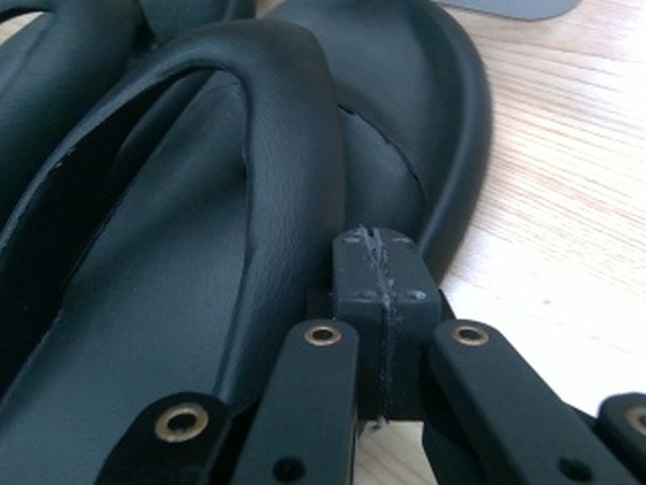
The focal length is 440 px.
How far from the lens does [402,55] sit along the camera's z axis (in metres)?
0.17

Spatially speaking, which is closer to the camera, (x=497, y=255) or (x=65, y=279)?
(x=497, y=255)

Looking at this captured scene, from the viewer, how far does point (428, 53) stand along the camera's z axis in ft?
0.55

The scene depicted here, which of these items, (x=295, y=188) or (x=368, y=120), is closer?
(x=295, y=188)

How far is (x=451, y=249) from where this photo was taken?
140 mm

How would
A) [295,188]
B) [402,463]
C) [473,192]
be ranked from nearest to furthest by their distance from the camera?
1. [295,188]
2. [402,463]
3. [473,192]

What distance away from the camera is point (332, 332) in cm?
7.2

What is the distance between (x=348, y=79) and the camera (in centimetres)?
17.5

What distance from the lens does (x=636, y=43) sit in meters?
0.16

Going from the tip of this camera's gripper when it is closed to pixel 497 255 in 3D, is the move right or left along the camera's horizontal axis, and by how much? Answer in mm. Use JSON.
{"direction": "right", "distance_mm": 45}

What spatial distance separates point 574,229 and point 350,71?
10.3 cm

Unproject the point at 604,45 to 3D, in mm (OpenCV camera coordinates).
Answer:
(108, -76, 164)

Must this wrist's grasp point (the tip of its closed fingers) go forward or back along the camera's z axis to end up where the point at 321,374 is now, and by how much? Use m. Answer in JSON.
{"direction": "back", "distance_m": 0.051}

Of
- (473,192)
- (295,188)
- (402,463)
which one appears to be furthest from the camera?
(473,192)

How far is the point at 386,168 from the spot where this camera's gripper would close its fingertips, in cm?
5.5

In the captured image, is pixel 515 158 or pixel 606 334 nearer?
pixel 606 334

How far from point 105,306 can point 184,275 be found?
0.03 meters

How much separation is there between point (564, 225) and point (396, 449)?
8.8 cm

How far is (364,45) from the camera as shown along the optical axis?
7.08 inches

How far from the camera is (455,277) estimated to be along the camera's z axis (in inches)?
5.50

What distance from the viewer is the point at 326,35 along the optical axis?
0.19 metres

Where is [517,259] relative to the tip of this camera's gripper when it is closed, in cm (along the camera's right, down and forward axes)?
(5.1, -0.1, 2.7)

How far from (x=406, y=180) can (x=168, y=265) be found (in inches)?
3.53

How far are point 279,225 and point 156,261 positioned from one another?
3.48 inches

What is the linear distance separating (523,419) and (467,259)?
9.3 cm

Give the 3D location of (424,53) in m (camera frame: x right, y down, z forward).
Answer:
(0.040, -0.073, 0.169)

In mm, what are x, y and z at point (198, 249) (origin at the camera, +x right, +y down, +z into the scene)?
(-44, 3, 159)
